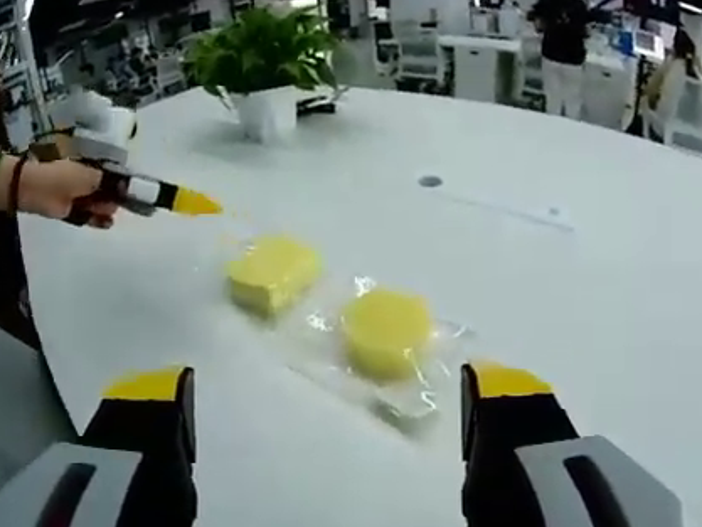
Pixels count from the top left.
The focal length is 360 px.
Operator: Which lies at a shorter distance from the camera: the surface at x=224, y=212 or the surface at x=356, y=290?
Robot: surface at x=356, y=290
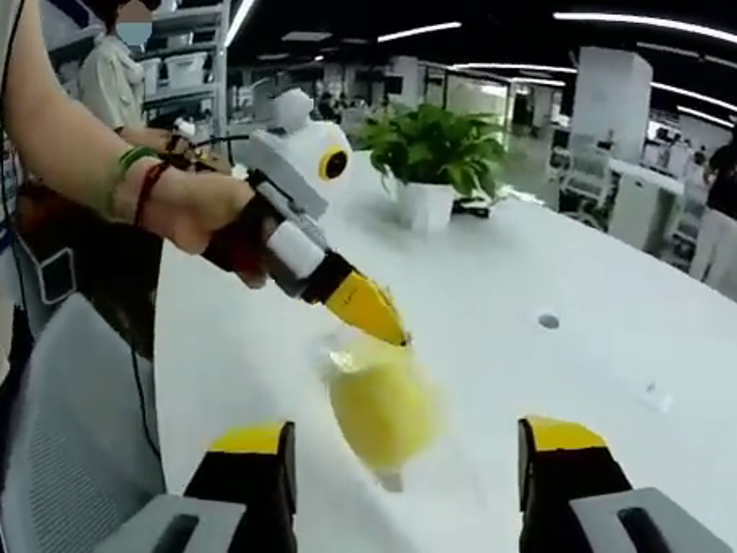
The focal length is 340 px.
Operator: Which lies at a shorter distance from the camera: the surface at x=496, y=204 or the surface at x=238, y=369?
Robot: surface at x=238, y=369
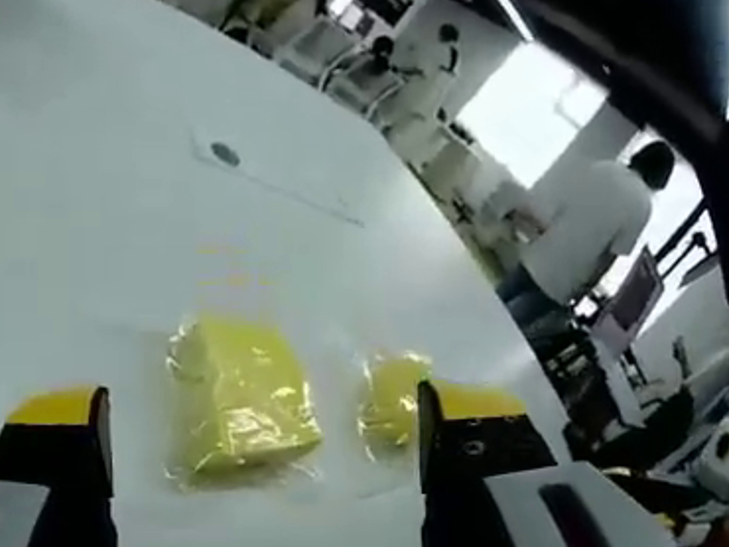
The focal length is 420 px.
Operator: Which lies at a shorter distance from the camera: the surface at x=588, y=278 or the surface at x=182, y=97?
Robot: surface at x=182, y=97
